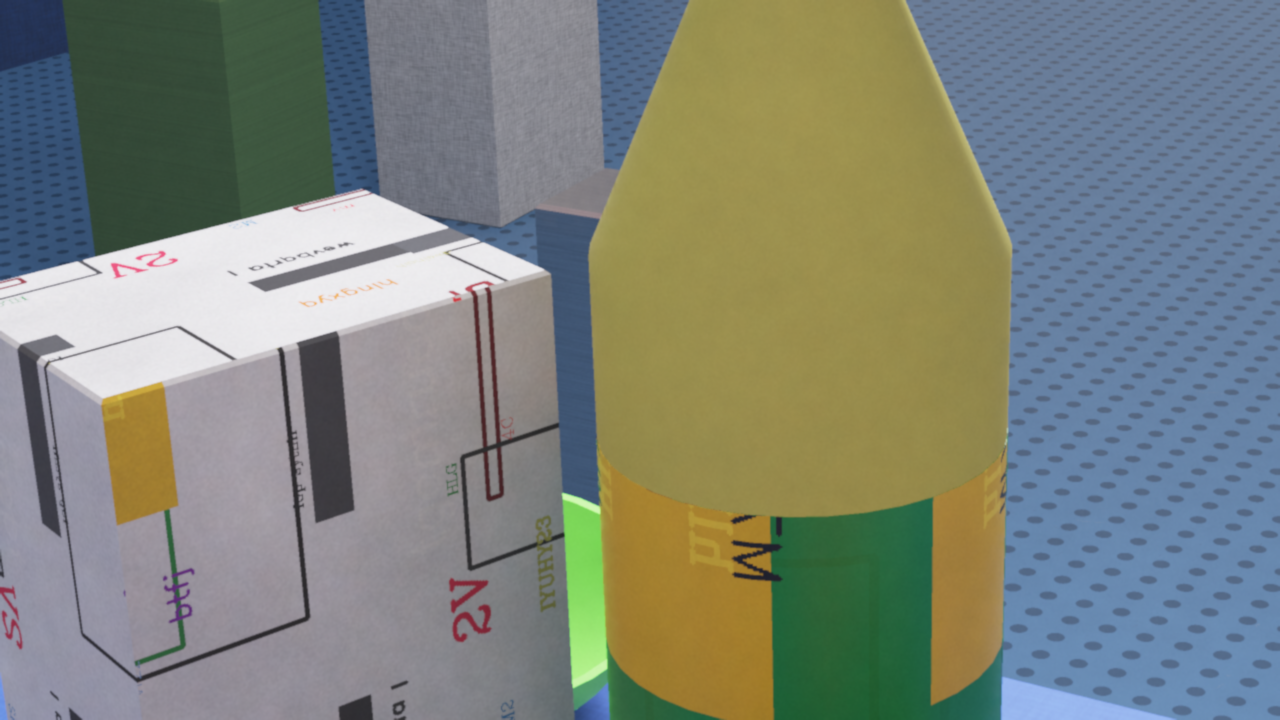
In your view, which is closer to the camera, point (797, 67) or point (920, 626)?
point (797, 67)

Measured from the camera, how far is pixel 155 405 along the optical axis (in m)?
0.405

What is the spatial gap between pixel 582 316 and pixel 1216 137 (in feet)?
5.426

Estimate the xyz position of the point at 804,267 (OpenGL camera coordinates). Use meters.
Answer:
(0.027, 0.015, -0.406)

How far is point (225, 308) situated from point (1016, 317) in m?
2.645

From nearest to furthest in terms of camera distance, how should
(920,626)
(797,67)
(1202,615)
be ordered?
(797,67) < (920,626) < (1202,615)

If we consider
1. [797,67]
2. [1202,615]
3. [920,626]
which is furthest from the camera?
[1202,615]

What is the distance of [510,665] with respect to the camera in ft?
1.540

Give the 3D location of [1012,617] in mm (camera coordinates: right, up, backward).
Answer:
(353, -244, -2315)

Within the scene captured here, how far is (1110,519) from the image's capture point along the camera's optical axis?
2499 millimetres

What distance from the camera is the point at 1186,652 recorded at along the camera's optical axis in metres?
2.241

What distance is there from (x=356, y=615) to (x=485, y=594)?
28 millimetres

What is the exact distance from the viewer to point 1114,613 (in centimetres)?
231.5

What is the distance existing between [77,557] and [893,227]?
15.2 cm

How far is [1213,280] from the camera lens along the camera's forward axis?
3118 millimetres

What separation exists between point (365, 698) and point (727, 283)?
0.354 feet

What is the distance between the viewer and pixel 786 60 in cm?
40.6

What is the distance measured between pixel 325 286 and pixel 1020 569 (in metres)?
2.019

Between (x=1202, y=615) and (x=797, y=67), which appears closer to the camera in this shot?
(x=797, y=67)

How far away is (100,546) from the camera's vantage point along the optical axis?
415 mm

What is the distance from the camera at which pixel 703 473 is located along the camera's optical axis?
1.383 ft

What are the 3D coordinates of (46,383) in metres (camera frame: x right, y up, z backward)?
(-0.101, -0.004, -0.416)
